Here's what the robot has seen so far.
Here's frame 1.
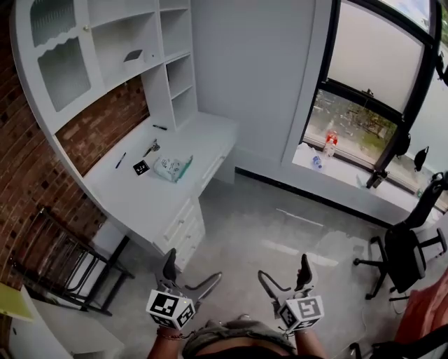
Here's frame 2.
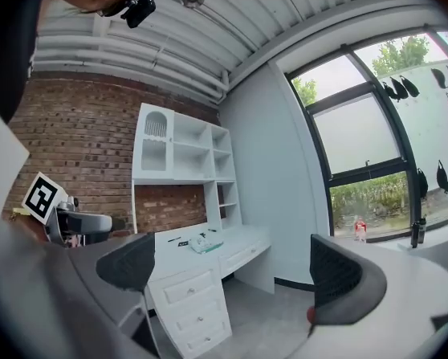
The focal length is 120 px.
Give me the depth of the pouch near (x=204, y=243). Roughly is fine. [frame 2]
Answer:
0.78 metres
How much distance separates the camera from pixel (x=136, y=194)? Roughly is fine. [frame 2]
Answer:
0.96 metres
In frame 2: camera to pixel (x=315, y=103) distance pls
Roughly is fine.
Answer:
1.03 metres
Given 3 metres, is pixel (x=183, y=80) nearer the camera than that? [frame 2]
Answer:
yes
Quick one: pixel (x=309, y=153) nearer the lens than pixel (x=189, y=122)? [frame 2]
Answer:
yes
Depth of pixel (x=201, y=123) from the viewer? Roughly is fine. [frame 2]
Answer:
1.24 metres
